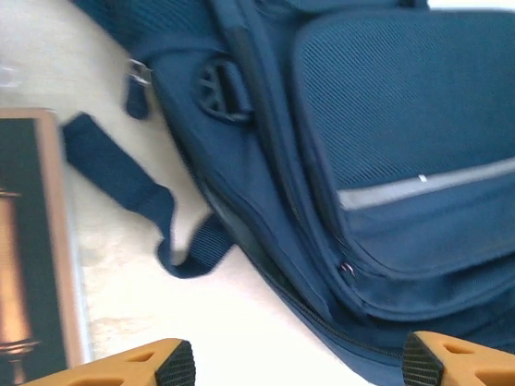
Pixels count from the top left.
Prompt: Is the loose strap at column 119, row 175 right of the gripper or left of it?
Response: left

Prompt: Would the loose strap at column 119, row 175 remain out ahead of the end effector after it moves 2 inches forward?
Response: Yes

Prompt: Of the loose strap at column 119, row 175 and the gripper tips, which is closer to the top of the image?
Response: The loose strap at column 119, row 175

